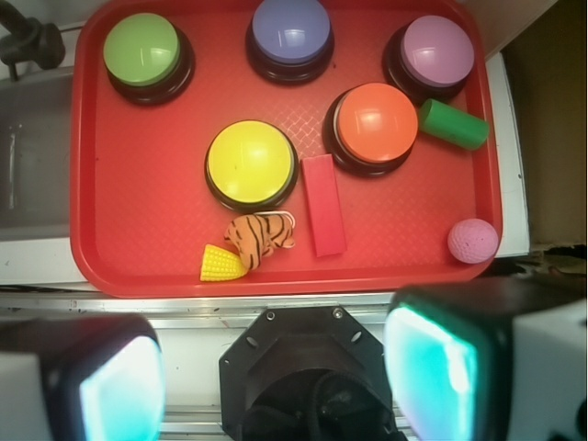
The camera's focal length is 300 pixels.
From the lens, the yellow button at pixel 250,163 is about 26 cm away.
Taking depth into account, the striped orange plush toy at pixel 259,235 and the yellow button at pixel 250,163 are 6 cm apart.
In this image, the depth of the point at 510,107 is roughly 31 cm.
The segment joining the yellow corn toy at pixel 220,264 and the orange button at pixel 377,123 has a length of 18 cm.
Relative to the camera, the point at 395,85 sits at a depth of 29 cm.
Along the camera's viewing axis, the yellow corn toy at pixel 220,264 is 27 cm out.
The green cylinder at pixel 454,123 is at a depth of 27 cm.
